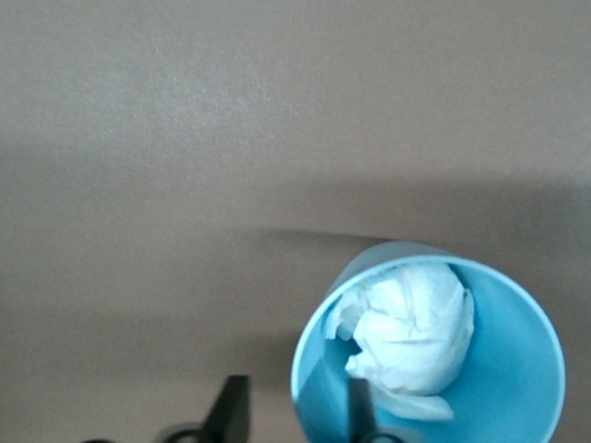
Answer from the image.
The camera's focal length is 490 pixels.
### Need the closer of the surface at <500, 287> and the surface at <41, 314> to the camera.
surface at <500, 287>

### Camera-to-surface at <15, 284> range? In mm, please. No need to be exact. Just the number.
230

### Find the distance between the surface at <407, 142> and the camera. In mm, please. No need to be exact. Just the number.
203

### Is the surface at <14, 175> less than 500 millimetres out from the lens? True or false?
true

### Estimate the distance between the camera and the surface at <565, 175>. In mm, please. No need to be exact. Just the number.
198

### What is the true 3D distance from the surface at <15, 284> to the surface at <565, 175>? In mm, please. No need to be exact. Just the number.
249

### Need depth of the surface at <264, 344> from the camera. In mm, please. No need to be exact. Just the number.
221

